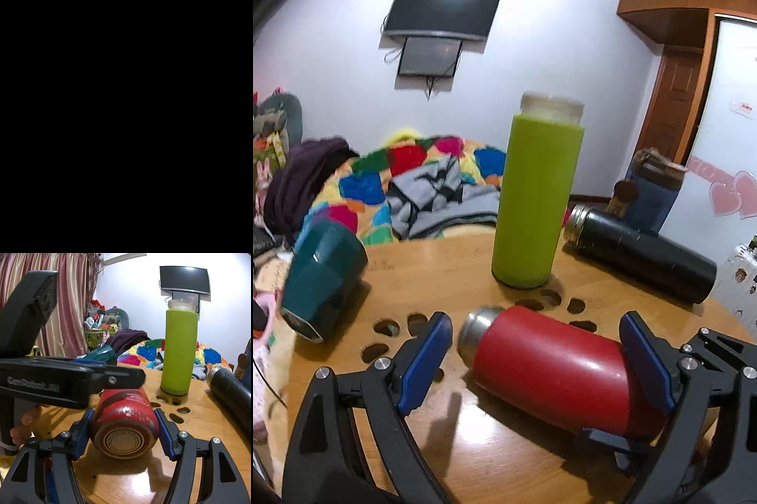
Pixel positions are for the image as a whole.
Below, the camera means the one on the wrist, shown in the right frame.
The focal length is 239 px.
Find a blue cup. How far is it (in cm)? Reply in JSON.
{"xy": [653, 194], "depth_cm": 28.5}
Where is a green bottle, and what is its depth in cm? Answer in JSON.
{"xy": [537, 194], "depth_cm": 19.3}
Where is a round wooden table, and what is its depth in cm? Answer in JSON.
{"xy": [467, 268], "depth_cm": 25.7}
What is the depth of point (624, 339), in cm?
10.8
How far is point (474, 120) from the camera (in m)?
1.58
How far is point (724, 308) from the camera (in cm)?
28.3
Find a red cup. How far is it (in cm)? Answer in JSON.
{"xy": [556, 368], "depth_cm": 10.5}
